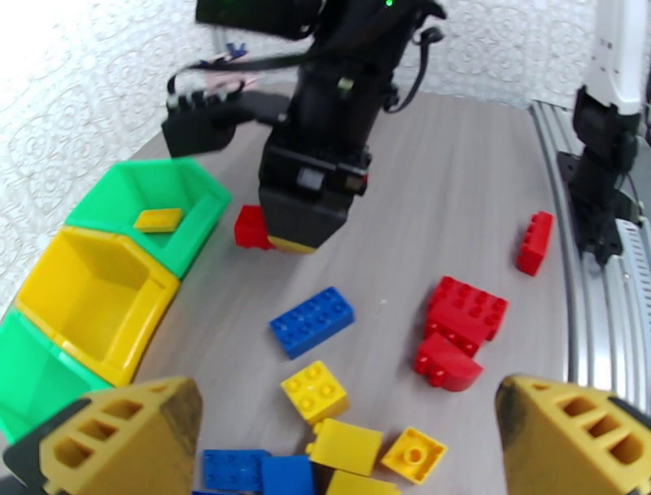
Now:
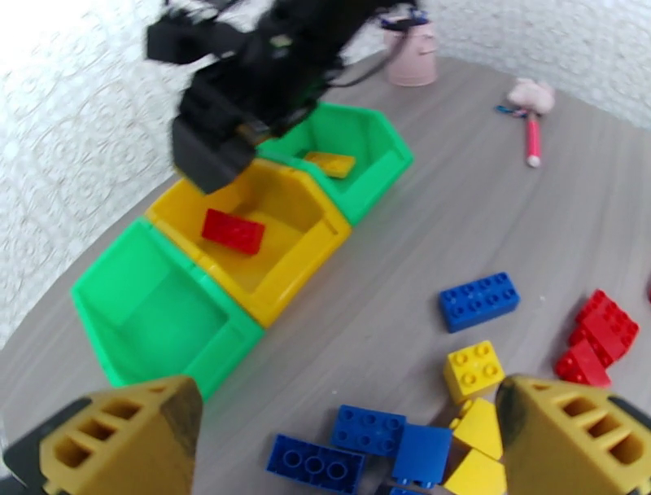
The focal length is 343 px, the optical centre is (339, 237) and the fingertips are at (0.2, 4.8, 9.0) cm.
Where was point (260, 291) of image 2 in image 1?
[109, 358]
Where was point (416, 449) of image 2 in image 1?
[280, 479]
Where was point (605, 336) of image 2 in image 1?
[462, 323]
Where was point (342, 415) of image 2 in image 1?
[206, 459]
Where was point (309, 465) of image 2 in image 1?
out of view
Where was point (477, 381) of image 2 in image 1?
[315, 403]
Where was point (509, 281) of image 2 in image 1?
[338, 295]
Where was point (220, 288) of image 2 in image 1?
[75, 361]
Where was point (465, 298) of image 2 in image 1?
[296, 322]
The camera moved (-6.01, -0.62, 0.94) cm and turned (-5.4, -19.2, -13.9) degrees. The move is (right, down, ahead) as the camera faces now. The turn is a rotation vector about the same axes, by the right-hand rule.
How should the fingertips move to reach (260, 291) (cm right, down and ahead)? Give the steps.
Match in image 1: (109, 358)
Lens distortion: too large to triangulate
Estimated depth ≈ 26.4 cm
Right of the camera ≈ -6.3 cm
Down from the camera ≈ 4.3 cm
Offset = (right, down, depth) − fingertips = (-6.3, 4.3, 26.4) − (0.2, 4.8, 9.0) = (-6.5, -0.5, 17.4) cm
If I closed now, would that point be between the fingertips? no
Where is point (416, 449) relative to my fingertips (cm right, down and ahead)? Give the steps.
Match in image 1: (280, 479)
Lens distortion: too large to triangulate
Estimated depth ≈ 17.8 cm
Right of the camera ≈ 4.8 cm
Down from the camera ≈ 13.4 cm
Offset = (right, down, depth) − fingertips = (4.8, 13.4, 17.8) − (0.2, 4.8, 9.0) = (4.6, 8.6, 8.8) cm
If I closed now, would that point be between the fingertips? no
